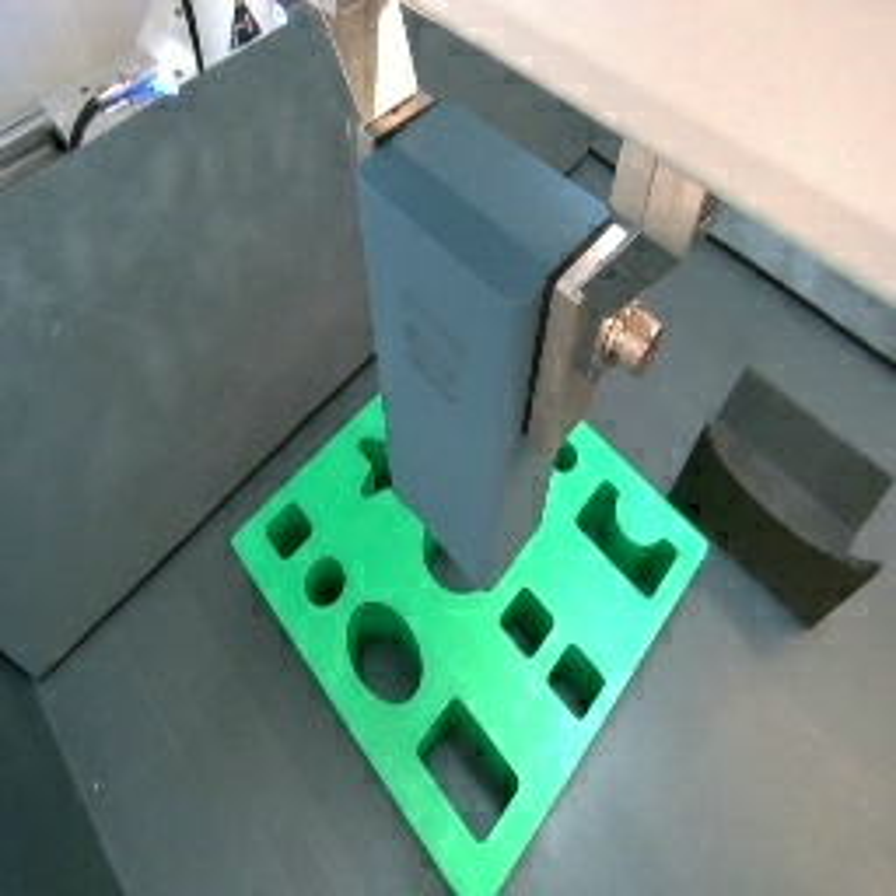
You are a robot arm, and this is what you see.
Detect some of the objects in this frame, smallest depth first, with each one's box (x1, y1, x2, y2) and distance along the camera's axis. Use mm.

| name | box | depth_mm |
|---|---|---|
| green shape sorting board | [234, 399, 707, 896] | 323 |
| black curved block | [668, 371, 892, 626] | 436 |

